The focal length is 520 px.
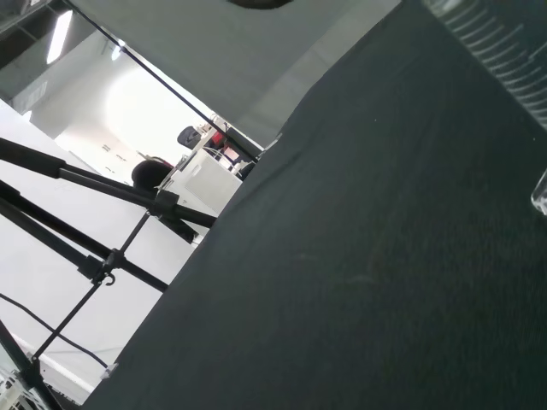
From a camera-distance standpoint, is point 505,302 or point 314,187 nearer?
point 505,302

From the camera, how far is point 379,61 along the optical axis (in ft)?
1.90

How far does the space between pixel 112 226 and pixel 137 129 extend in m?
5.45

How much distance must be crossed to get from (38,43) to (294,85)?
6428 mm

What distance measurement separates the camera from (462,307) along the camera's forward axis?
0.17 m

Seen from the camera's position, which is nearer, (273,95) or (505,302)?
(505,302)

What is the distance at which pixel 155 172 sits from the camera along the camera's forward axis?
3308 mm

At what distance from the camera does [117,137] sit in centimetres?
750.6

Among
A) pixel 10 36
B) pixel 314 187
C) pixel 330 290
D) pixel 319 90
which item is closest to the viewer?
pixel 330 290

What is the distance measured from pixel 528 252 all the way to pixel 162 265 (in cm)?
275.5

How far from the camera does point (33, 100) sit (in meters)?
6.99

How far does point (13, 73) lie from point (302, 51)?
247.97 inches

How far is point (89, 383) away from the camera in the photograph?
218.8 cm

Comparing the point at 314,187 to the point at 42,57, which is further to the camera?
the point at 42,57

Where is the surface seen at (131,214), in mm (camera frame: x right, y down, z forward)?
(-692, 43, 2502)

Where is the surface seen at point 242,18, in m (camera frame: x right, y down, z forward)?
(-0.126, -0.707, 1.973)

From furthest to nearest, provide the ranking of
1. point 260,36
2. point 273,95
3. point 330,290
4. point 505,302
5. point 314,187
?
point 273,95
point 260,36
point 314,187
point 330,290
point 505,302

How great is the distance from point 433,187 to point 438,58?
0.19m

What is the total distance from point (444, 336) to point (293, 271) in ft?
0.54

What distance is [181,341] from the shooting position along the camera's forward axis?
43.6cm

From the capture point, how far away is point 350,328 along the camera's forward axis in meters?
0.22

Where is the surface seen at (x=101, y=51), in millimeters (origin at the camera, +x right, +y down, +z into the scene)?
(-2561, -2269, 7725)

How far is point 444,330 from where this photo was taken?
6.70 inches
